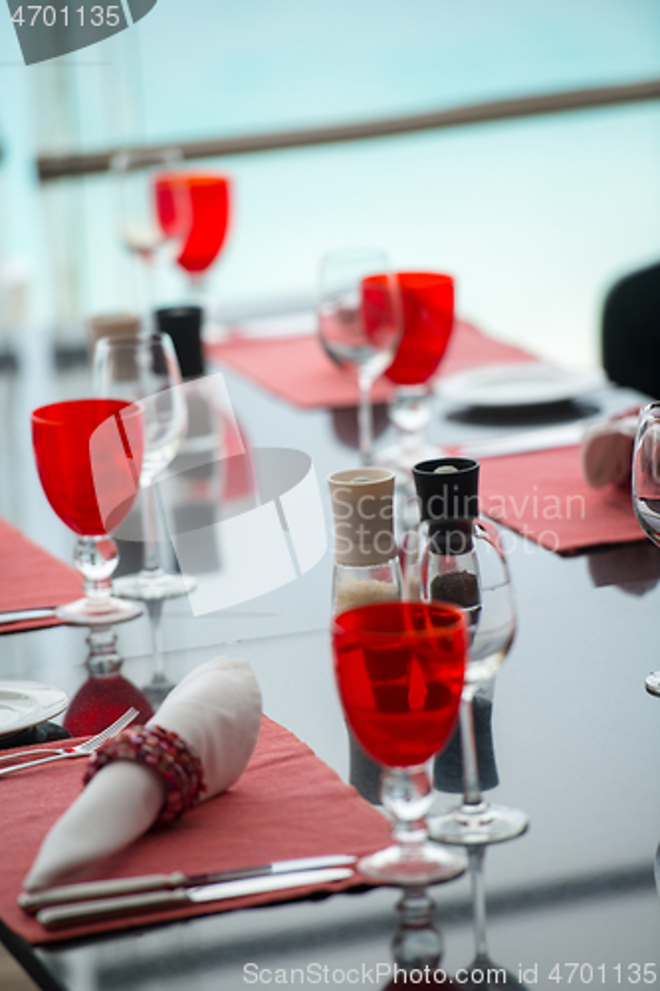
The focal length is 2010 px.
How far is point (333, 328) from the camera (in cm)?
188.2
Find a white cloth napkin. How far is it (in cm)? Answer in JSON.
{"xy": [139, 787], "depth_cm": 109.8}
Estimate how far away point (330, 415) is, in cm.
209.2
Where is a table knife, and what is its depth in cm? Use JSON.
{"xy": [169, 882], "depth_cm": 105.6}
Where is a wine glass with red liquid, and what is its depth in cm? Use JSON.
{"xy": [403, 720], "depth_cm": 104.2}
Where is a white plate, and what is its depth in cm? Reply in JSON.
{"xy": [516, 385], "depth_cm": 215.3}
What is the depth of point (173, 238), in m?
2.425
